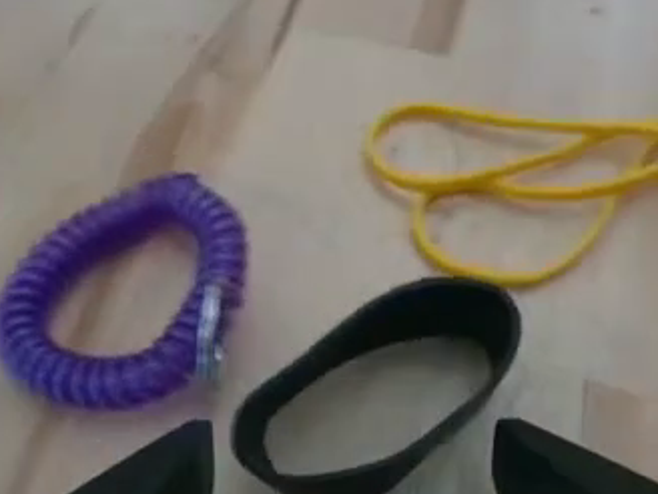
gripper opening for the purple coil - 2in
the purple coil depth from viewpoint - 5in
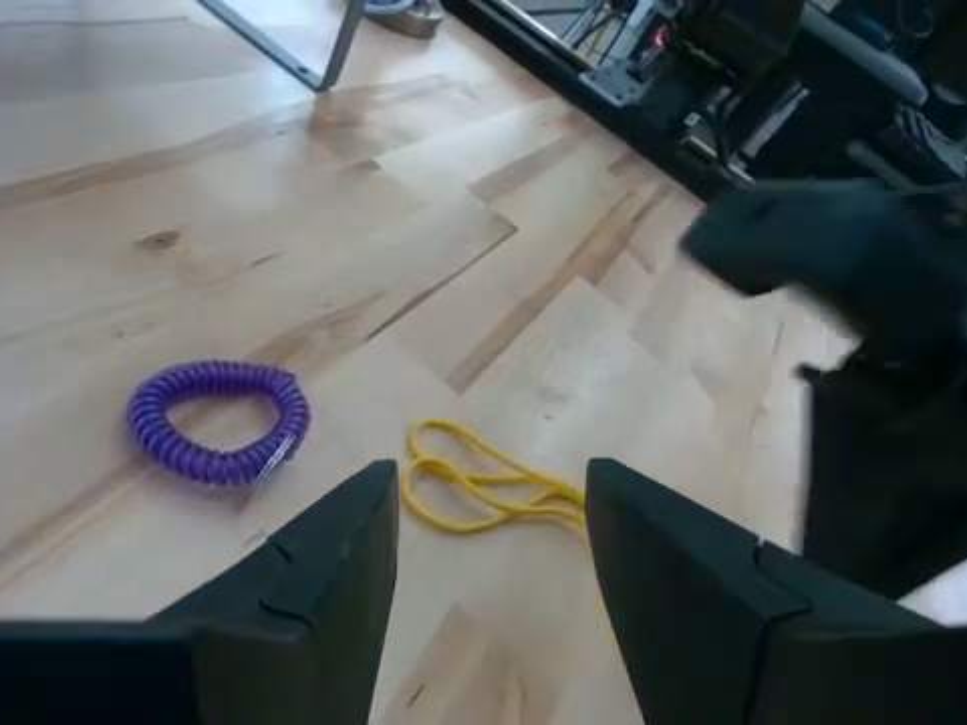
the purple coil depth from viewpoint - 8in
